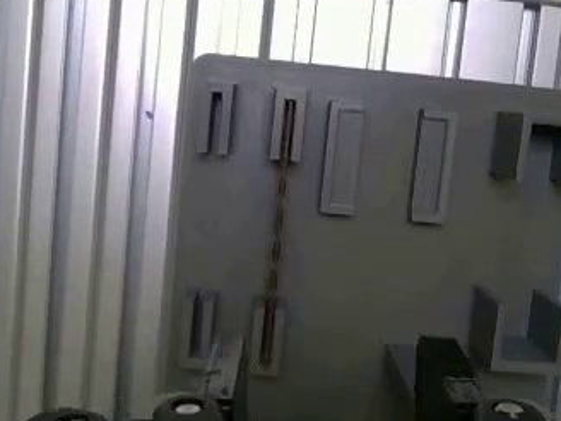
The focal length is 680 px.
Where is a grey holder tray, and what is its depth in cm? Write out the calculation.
Position in the image: (431, 195)
Endpoints: (174, 250), (558, 288)
Span in the image = √((558 − 174)² + (288 − 250)²) = 386 px
Actual span ≈ 20.6 cm
Distance = focal length × actual span / span in the image = 680 × 20.6 / 386 = 36.3 cm
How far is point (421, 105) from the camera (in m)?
0.35
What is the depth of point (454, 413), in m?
0.12
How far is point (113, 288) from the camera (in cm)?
36.3
